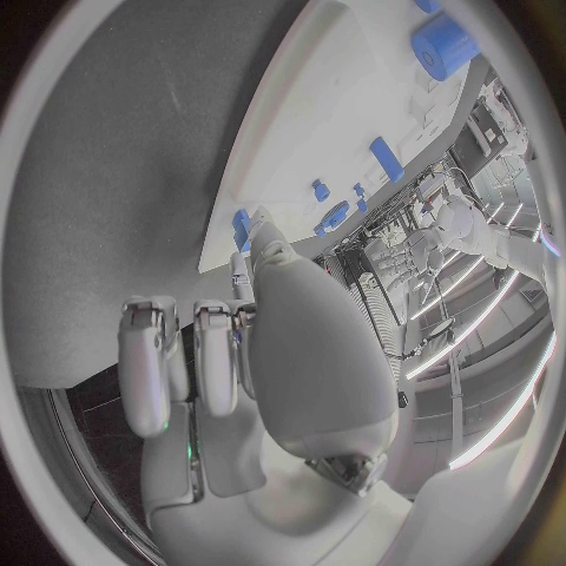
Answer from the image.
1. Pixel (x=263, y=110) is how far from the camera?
6.3 centimetres
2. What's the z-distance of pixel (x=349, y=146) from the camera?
10.8 centimetres
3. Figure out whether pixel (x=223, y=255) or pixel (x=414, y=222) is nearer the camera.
pixel (x=223, y=255)
